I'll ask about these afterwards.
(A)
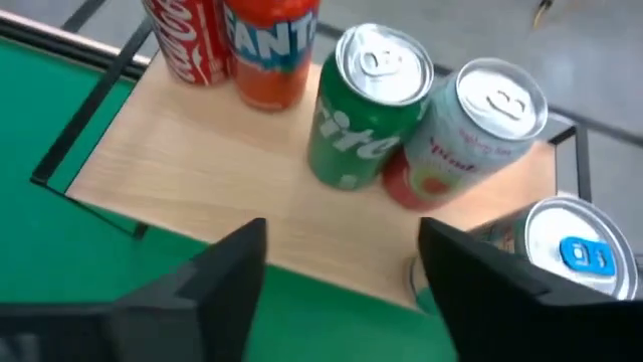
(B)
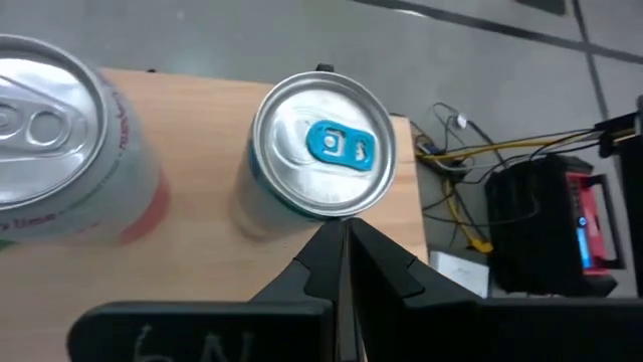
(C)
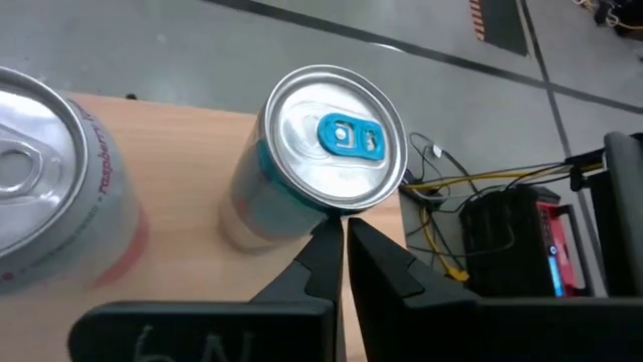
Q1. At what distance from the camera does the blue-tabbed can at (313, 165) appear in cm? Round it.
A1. 10 centimetres

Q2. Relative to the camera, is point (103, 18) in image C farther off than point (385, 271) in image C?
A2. yes

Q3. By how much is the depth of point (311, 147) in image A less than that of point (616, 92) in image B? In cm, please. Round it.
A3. 191 centimetres

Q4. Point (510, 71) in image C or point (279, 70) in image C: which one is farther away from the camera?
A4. point (510, 71) in image C

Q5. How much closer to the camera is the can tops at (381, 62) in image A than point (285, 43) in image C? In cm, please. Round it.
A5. 134 centimetres

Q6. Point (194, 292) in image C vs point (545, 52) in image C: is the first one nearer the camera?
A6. yes

